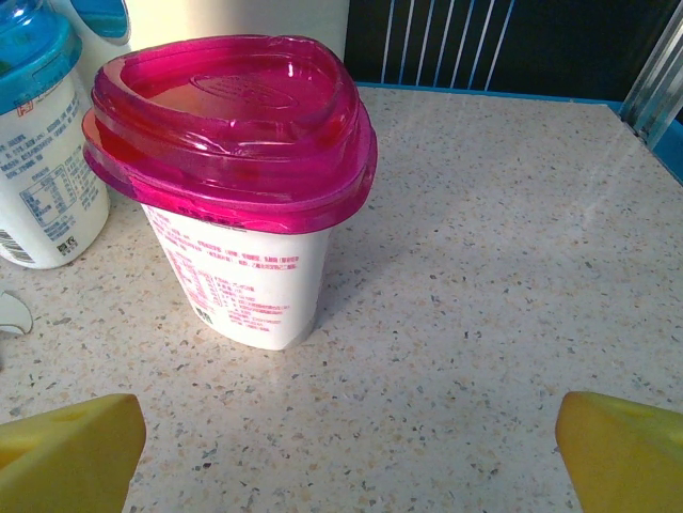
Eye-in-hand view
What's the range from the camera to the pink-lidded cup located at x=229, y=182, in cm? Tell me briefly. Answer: The pink-lidded cup located at x=229, y=182 appears at a camera distance of 11.3 cm.
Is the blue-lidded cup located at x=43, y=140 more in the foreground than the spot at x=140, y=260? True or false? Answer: true
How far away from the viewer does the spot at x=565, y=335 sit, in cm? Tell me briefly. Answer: The estimated depth of the spot at x=565, y=335 from the camera is 21.2 cm.
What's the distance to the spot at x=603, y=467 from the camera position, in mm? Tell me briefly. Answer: In camera coordinates, the spot at x=603, y=467 has a depth of 78 mm.
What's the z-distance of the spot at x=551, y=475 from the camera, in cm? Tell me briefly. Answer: The z-distance from the camera to the spot at x=551, y=475 is 16.5 cm.
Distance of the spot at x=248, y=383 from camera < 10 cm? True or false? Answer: false
